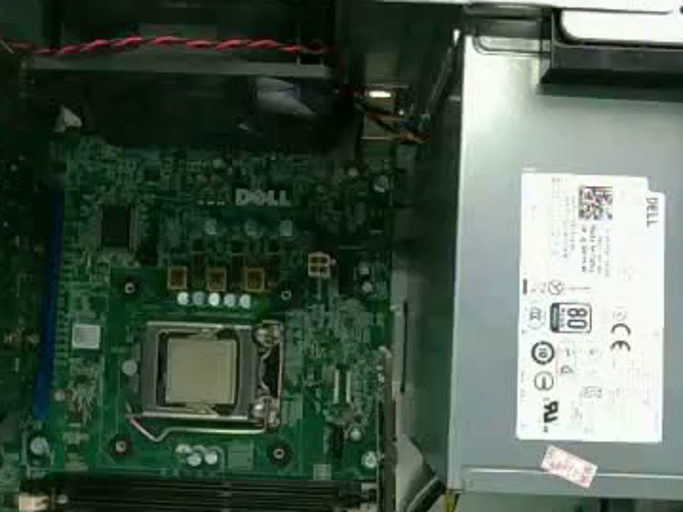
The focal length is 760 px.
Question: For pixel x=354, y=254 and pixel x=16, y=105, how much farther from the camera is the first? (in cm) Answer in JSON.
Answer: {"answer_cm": 4.7}

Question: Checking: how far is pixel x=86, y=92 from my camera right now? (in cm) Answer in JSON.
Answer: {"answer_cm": 24.4}

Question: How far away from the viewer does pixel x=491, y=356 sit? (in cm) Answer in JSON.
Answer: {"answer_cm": 21.8}

